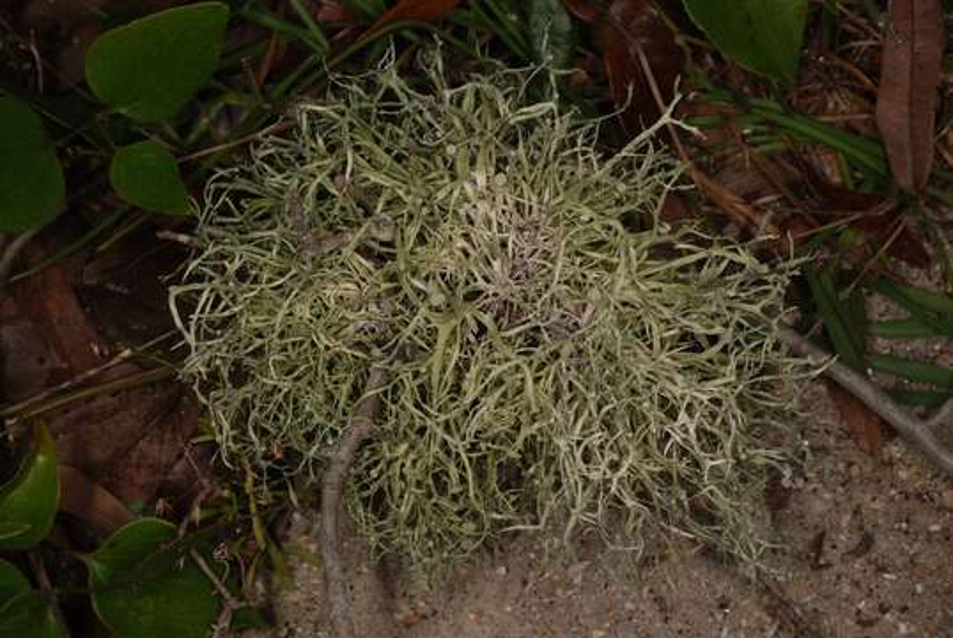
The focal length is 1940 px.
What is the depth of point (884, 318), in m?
0.510
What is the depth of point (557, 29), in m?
0.488
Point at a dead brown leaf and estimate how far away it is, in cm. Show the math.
Pixel: (59, 312)
Endpoints: (25, 248), (89, 367)
Span in pixels = sqrt((89 - 25)^2 + (367 - 248)^2) = 135 px
Real span: about 3.5 cm
Depth = focal length * real span / span in pixels = 1940 * 3.5 / 135 = 50.3 cm
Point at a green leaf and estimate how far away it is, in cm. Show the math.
Pixel: (836, 319)
Endpoints: (812, 270), (861, 371)
Span in pixels = sqrt((861 - 812)^2 + (371 - 270)^2) = 112 px
Real span: about 2.9 cm
Depth = focal length * real span / span in pixels = 1940 * 2.9 / 112 = 50.2 cm
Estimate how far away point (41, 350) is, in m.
0.508
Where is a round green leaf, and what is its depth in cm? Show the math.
Pixel: (149, 178)
Endpoints: (117, 151), (186, 210)
Span in pixels = sqrt((186 - 117)^2 + (210 - 151)^2) = 91 px
Real span: about 2.2 cm
Depth = focal length * real span / span in pixels = 1940 * 2.2 / 91 = 46.9 cm
